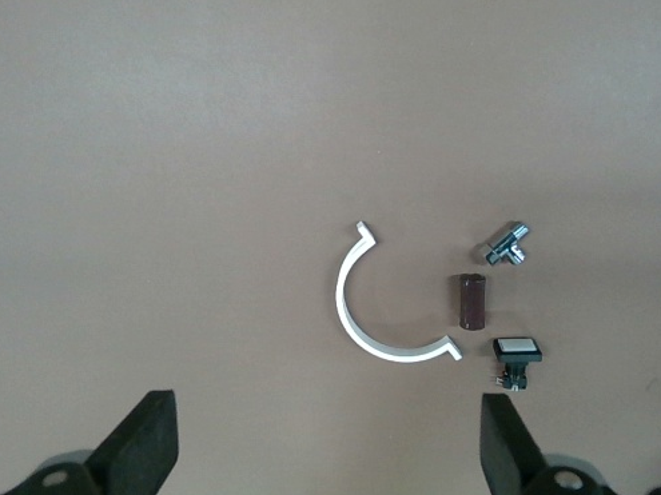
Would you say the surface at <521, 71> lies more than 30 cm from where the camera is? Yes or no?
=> Yes
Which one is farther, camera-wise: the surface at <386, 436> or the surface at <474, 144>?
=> That would be the surface at <386, 436>.
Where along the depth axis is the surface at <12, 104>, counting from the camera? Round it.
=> It's 60 cm away.
